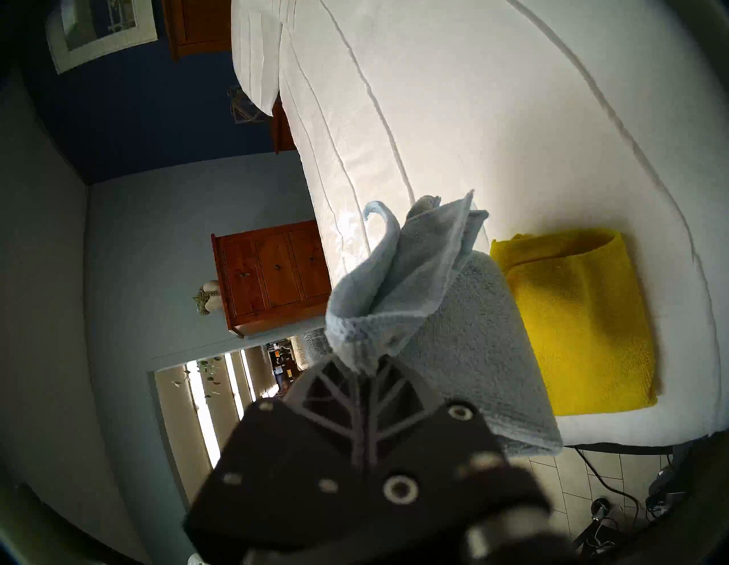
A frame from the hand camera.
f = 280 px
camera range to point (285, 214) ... 8ft
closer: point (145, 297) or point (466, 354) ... point (466, 354)
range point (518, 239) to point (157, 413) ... 8ft
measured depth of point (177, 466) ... 6ft
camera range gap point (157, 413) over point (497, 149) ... 5ft
